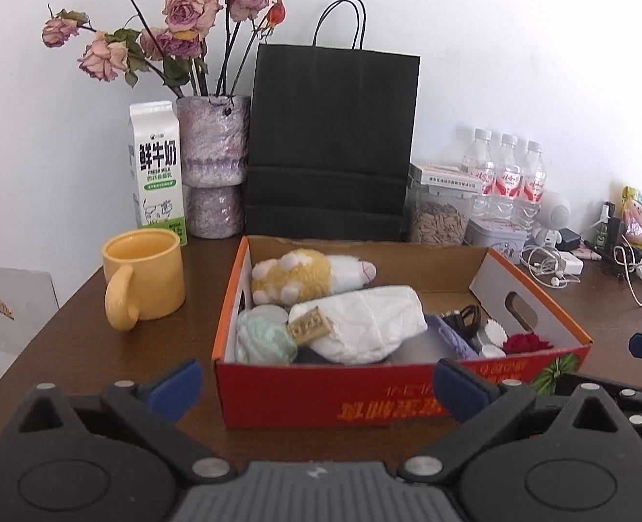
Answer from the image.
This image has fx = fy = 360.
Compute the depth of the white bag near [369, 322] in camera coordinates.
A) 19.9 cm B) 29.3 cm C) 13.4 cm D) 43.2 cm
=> B) 29.3 cm
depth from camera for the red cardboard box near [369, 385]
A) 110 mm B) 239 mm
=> B) 239 mm
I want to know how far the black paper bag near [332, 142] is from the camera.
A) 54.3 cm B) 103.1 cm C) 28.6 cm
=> A) 54.3 cm
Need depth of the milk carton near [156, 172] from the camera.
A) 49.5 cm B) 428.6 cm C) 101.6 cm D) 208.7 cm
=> A) 49.5 cm
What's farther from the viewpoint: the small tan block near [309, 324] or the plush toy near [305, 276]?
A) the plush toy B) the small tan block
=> A) the plush toy
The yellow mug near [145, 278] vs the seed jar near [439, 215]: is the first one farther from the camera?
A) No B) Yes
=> A) No
